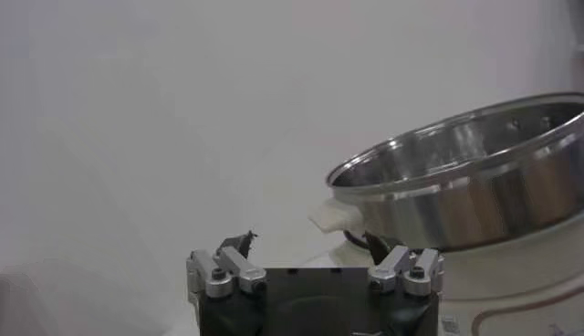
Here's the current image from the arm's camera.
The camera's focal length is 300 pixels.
<question>Measured from the camera, is the surface at x=460, y=80 farther than the surface at x=503, y=225? True or false?</question>
<answer>True.</answer>
<question>How far away does the surface at x=307, y=89 sit from the point where this was shot?</question>
<answer>0.679 meters.</answer>
<question>i need the depth for the surface at x=298, y=97</question>
<answer>0.676 meters.</answer>
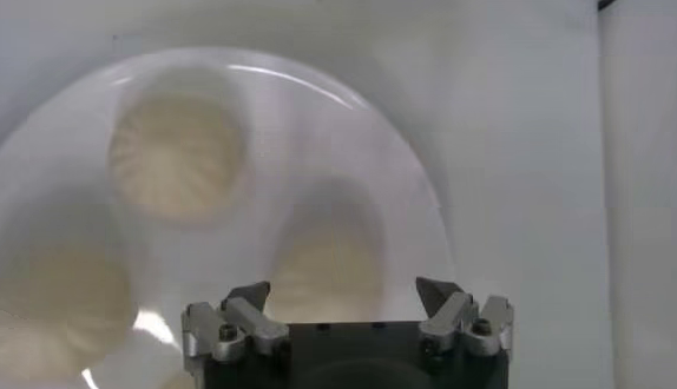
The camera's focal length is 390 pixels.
<question>Measured from the camera, is the surface at x=420, y=387 farther than the surface at x=21, y=32? True or false?</question>
<answer>False.</answer>
<question>How far away does the surface at x=281, y=249 sit from the point where this was shot?</question>
<answer>0.279 meters.</answer>
<question>i need the depth for the surface at x=663, y=333</question>
<answer>0.322 meters.</answer>
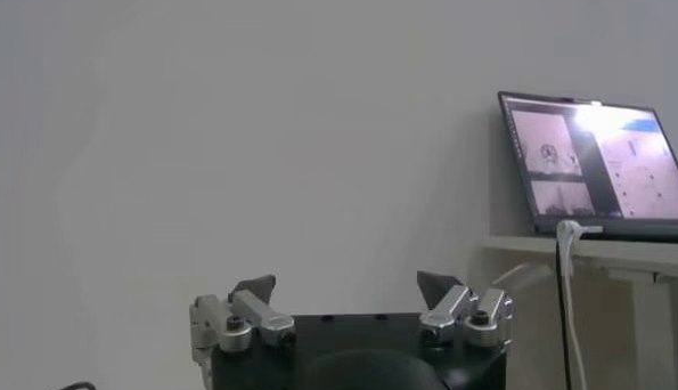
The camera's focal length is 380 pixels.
<question>Measured from the camera, is the surface at x=555, y=362 farther than the surface at x=164, y=372? True or false?</question>
<answer>True.</answer>
<question>How far away does the surface at x=621, y=97 sit from the point where this was shot?</question>
<answer>0.876 meters.</answer>
<question>i need the depth for the surface at x=492, y=19</question>
<answer>0.772 meters.</answer>
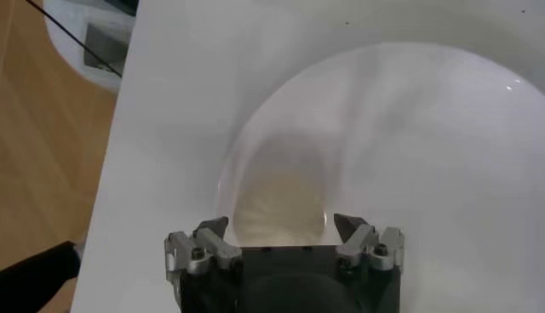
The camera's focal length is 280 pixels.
<question>Measured from the camera, is the surface at x=47, y=95 farther than the surface at x=177, y=223? True or false?</question>
<answer>True.</answer>
<question>How far away does the surface at x=251, y=235 sit from the point where this was shot?</question>
<answer>0.261 meters.</answer>
<question>i need the depth for the surface at x=31, y=242</question>
<answer>1.124 meters.</answer>
